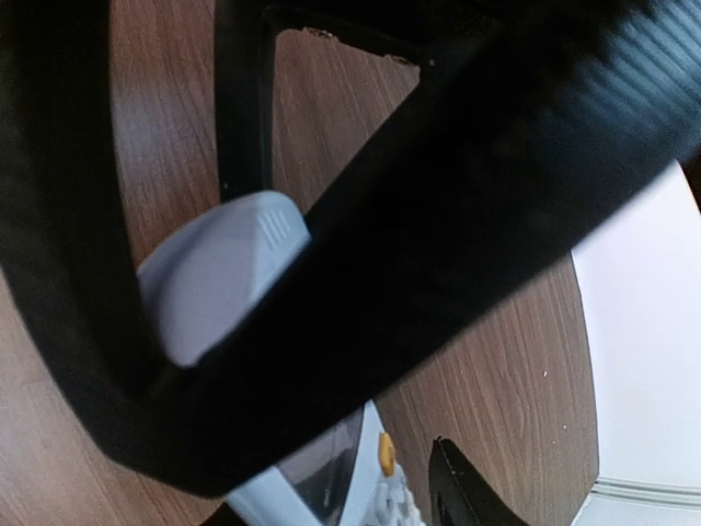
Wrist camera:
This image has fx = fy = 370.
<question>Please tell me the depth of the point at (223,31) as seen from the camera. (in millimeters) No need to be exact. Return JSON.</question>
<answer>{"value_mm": 63}</answer>
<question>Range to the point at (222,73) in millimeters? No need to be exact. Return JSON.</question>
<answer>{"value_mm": 66}</answer>
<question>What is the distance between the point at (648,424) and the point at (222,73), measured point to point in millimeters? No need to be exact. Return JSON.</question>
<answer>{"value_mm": 715}</answer>
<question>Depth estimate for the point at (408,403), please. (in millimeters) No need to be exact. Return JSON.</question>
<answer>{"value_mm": 268}</answer>
